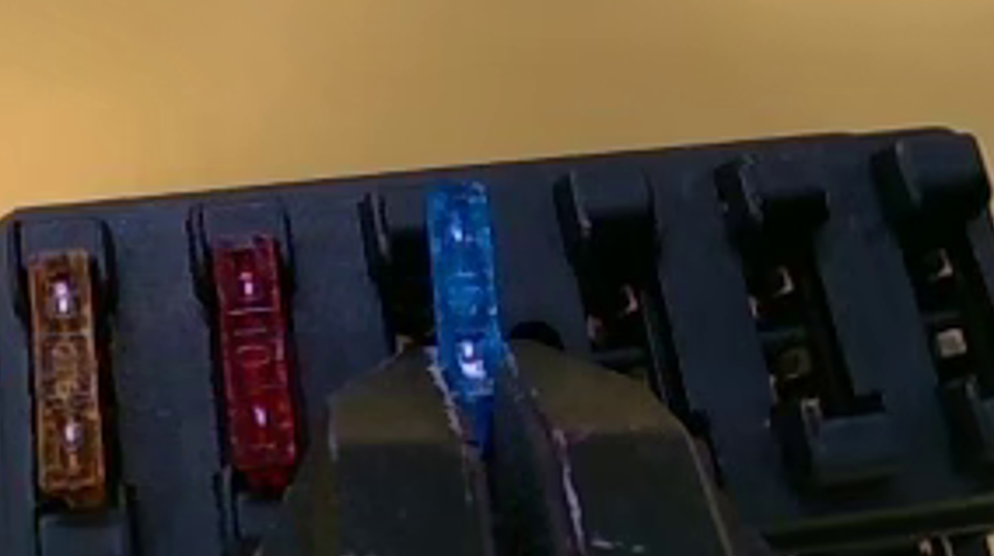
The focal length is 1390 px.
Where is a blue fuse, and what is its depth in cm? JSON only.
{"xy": [463, 257], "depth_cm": 10.0}
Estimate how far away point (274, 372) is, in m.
0.119
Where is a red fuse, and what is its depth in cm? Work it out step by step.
Location: (246, 267)
Opposite edges: (243, 237), (269, 495)
Size in pixels = √((269 - 243)² + (495 - 237)²) = 259 px
Actual size ≈ 2.3 cm
Depth = focal length · actual size / size in pixels = 1390 · 2.3 / 259 = 12.3 cm
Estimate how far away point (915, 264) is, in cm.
12.9
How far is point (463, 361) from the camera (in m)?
0.096
